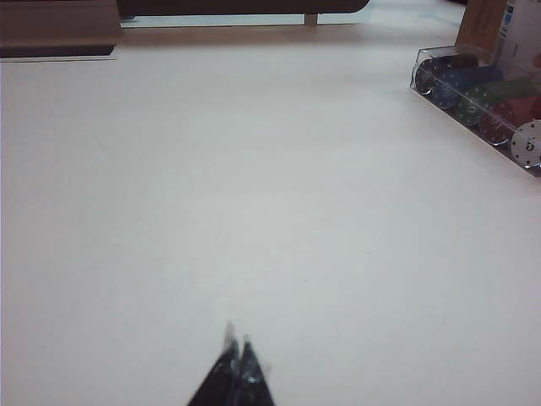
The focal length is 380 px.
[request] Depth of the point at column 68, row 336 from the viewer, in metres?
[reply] 0.218 metres or so.
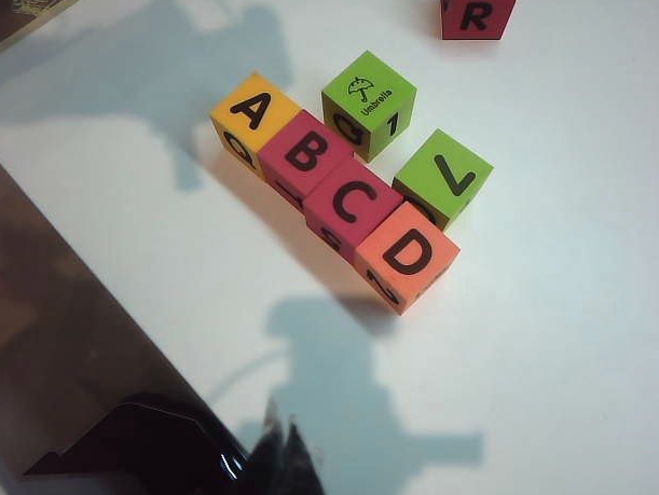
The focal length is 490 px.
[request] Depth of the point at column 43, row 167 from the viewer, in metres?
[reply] 0.412 metres or so.
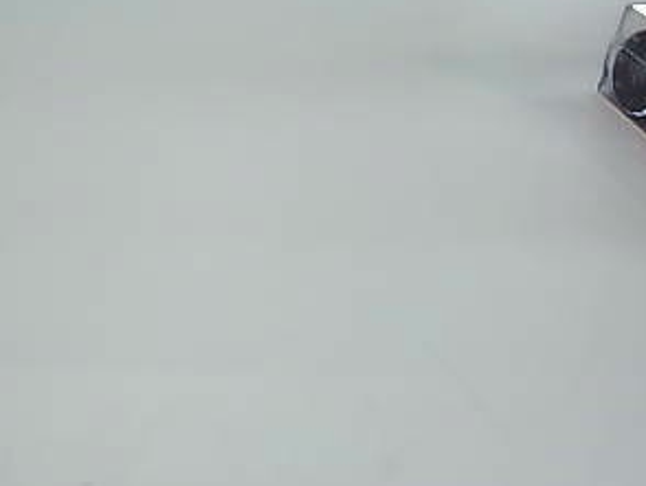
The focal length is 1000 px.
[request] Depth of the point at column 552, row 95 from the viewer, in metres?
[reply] 0.509 metres or so.
